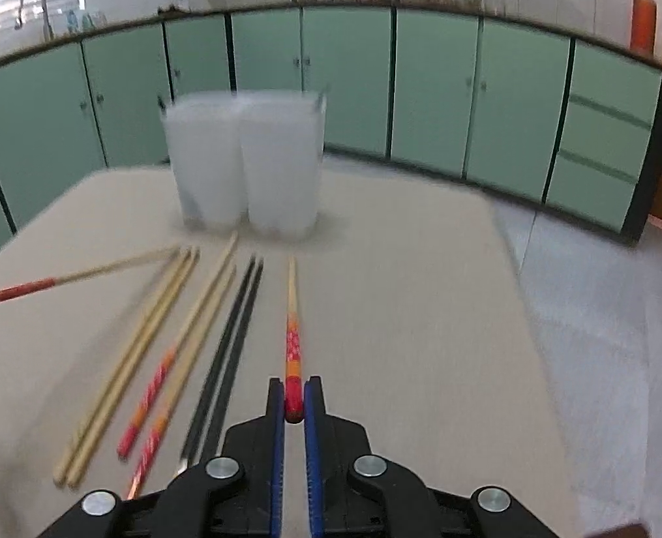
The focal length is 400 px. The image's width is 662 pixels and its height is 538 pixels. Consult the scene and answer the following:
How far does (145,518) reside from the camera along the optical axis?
58 millimetres

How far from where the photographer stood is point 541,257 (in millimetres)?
1286

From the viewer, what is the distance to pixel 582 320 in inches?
40.69

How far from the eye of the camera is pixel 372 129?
1.78 m

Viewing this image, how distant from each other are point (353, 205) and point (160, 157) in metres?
1.66

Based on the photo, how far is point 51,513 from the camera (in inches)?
5.89

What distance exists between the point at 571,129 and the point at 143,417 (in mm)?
1635

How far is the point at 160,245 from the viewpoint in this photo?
14.45 inches

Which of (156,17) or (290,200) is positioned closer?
(290,200)

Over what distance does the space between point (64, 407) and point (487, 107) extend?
5.412ft

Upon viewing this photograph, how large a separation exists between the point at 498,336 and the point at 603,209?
150.8 cm

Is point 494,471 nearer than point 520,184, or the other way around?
point 494,471

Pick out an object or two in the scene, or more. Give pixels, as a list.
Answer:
- red-and-orange patterned grip (291, 325)

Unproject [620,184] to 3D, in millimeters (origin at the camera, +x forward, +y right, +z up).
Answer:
(1267, 1166, 345)

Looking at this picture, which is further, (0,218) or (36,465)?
(0,218)

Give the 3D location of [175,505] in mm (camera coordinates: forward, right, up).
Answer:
(57, -26, -41)

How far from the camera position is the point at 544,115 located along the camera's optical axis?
1321mm

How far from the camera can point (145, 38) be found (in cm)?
143.5
